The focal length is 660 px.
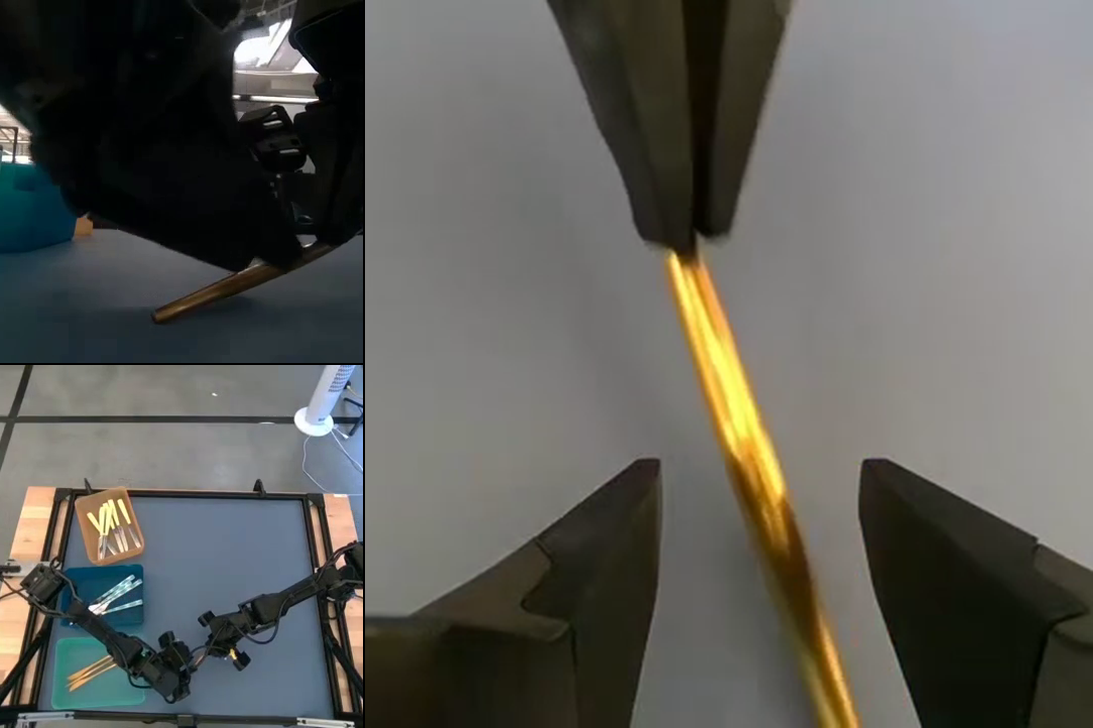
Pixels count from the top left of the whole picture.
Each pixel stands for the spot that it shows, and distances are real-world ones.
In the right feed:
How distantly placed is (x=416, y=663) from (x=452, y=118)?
149mm

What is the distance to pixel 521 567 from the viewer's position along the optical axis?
0.218ft

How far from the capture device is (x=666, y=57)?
9.4cm

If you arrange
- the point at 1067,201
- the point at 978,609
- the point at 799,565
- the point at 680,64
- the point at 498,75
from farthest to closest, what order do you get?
the point at 1067,201 → the point at 498,75 → the point at 799,565 → the point at 680,64 → the point at 978,609

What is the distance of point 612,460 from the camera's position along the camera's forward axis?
0.407 feet

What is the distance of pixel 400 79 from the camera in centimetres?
15.5

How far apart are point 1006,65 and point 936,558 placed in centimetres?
19.5

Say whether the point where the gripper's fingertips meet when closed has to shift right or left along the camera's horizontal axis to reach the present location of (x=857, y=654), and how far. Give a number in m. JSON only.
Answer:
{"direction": "right", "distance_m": 0.018}

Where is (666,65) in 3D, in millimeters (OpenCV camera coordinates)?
(-9, -43, 94)

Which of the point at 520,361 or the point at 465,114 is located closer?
the point at 520,361

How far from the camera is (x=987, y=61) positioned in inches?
8.53

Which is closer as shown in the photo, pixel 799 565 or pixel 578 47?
pixel 578 47

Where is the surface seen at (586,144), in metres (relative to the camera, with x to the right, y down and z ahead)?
(-0.035, -0.054, 0.159)

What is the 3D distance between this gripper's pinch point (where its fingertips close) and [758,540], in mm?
16

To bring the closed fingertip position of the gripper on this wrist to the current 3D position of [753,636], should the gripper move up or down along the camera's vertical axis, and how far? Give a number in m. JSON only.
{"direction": "down", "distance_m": 0.028}

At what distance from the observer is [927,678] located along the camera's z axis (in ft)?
0.27

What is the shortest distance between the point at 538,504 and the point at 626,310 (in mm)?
45

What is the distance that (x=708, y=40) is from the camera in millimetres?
98

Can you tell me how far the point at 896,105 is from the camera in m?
0.20

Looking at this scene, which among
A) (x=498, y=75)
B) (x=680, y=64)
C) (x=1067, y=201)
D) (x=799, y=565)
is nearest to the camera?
(x=680, y=64)

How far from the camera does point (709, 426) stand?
0.13 metres

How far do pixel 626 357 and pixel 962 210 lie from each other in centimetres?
10.4

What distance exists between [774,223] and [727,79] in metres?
0.06

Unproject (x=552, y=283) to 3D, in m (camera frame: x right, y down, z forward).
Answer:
(-0.038, -0.017, 0.139)

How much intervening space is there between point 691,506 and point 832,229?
3.18 inches

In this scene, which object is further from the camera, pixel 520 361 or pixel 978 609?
pixel 520 361

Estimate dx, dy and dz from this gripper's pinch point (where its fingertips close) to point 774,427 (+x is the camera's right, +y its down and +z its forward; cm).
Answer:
(0.4, -0.7, 2.6)
